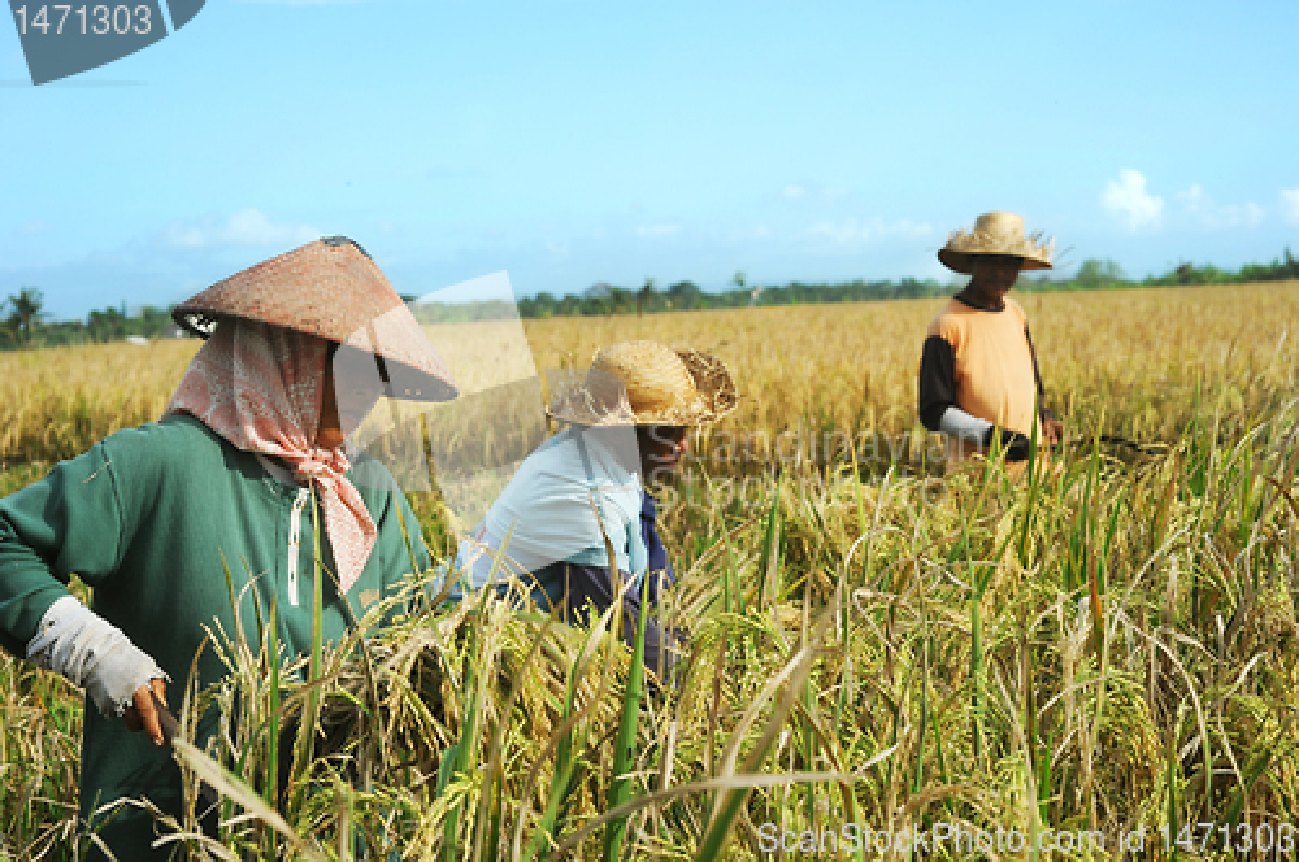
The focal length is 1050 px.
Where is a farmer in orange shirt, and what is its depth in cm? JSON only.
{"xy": [988, 346], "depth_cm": 334.3}
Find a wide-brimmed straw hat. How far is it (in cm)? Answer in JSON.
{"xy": [331, 312], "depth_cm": 173.7}
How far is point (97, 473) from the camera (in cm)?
159.8
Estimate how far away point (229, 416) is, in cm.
173.7
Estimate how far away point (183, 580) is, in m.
1.660
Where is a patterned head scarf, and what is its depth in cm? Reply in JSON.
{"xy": [279, 421], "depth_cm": 175.6}
